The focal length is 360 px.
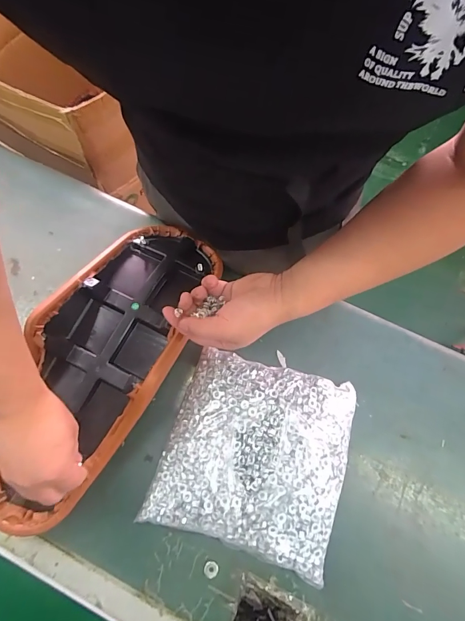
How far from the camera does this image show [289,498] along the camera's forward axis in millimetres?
456

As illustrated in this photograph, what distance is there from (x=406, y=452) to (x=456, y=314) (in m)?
1.24

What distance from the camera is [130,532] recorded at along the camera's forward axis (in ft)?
1.58

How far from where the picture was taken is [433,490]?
51.5 cm

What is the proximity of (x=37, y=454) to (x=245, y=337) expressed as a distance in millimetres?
238

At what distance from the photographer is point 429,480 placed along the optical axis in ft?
1.71

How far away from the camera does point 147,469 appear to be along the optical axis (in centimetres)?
52.5

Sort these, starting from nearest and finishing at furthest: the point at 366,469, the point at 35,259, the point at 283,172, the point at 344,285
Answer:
the point at 283,172
the point at 344,285
the point at 366,469
the point at 35,259

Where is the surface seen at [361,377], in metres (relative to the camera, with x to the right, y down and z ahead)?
(0.203, 0.105, 0.568)

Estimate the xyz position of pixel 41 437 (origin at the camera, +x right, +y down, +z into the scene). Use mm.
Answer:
(-191, 127, 361)

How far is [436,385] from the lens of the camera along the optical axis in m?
0.57

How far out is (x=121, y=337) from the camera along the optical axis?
0.51 metres

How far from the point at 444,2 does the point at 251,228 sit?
0.946 feet

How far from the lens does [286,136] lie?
301 millimetres

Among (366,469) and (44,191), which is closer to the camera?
(366,469)

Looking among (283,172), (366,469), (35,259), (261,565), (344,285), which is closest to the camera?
(283,172)

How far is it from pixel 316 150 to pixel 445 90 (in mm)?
122

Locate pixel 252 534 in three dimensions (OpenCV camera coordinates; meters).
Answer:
(0.025, 0.279, 0.451)

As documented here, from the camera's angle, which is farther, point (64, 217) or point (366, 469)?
point (64, 217)

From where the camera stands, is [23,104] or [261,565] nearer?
[261,565]

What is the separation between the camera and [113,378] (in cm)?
49.6

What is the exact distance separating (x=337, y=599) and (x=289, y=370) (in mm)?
295

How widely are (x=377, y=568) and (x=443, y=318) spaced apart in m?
1.34
